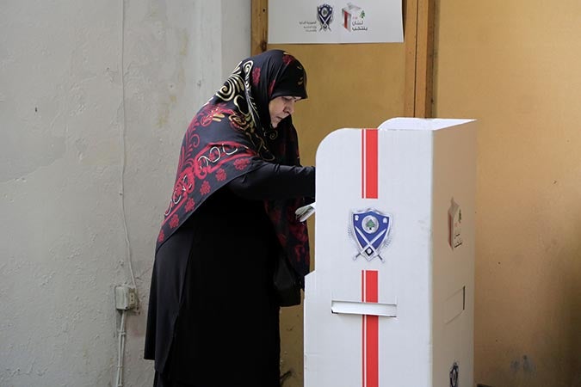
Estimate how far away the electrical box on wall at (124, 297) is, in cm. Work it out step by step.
Edges: (125, 284), (125, 310)
Real size ≈ 8.9 cm
Size in the image = 310 - 284 = 26 px
Focal length ≈ 1780 px
Depth = focal length × real size / size in the image = 1780 × 8.9 / 26 = 609.3 cm
